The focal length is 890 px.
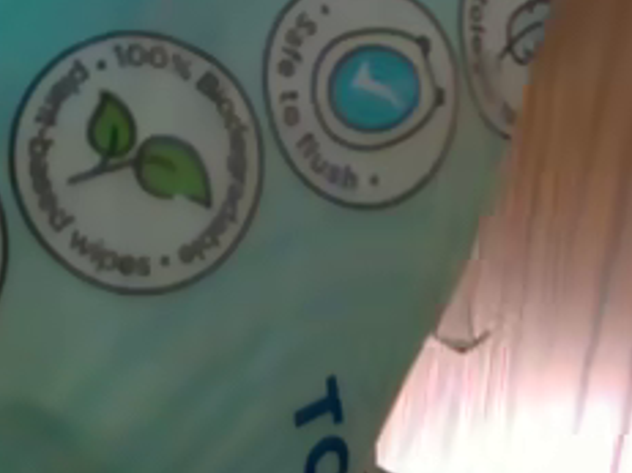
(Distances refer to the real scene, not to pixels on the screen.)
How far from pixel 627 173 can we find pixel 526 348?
6.4 cm

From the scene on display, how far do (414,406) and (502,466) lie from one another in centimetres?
3.8

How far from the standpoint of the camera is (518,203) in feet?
1.06

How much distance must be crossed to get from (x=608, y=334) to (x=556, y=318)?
0.056 ft

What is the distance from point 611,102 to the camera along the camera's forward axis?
0.31 m

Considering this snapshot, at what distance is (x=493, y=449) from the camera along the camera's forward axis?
30.1cm

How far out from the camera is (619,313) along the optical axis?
11.39 inches

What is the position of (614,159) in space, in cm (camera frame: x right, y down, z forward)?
(9.4, -2.6, 30.5)

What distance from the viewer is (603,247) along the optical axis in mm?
299

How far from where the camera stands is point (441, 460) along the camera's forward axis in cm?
31.2

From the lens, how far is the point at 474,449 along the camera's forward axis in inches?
12.01

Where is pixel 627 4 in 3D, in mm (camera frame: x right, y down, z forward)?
(106, -81, 319)

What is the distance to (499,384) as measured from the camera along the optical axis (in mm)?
308

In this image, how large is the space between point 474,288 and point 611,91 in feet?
0.26
